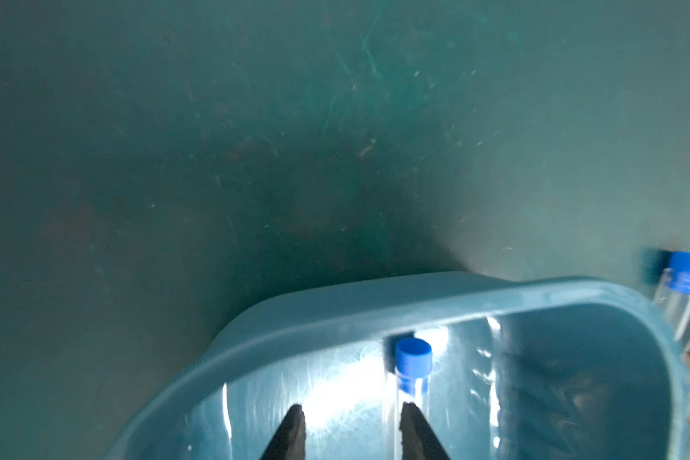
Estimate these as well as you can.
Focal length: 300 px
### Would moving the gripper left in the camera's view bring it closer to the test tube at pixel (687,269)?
No

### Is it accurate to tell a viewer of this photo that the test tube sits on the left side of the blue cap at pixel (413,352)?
No

